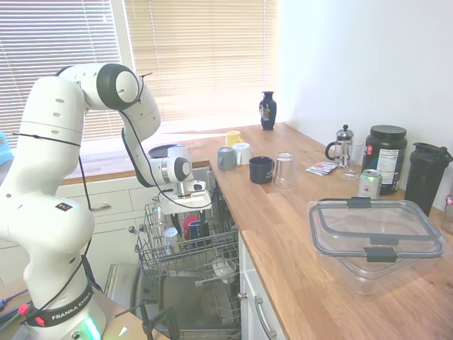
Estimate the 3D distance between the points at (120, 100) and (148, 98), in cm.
15.3
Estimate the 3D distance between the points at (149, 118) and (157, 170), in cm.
22.2
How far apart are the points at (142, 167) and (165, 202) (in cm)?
19.0
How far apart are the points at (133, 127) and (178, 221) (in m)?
0.448
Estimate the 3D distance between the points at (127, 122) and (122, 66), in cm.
20.1
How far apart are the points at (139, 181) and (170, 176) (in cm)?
11.5
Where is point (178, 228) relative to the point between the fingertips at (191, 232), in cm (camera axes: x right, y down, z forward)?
-5.1, -2.0, -1.3
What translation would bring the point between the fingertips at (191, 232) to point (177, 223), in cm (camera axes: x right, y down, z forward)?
-5.4, -4.0, -1.5
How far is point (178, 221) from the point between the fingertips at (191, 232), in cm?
6.9
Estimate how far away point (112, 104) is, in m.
0.618
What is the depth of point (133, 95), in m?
0.633
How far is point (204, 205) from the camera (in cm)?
107.4
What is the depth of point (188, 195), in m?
1.063
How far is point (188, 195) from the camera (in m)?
1.064
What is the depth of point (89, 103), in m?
0.637
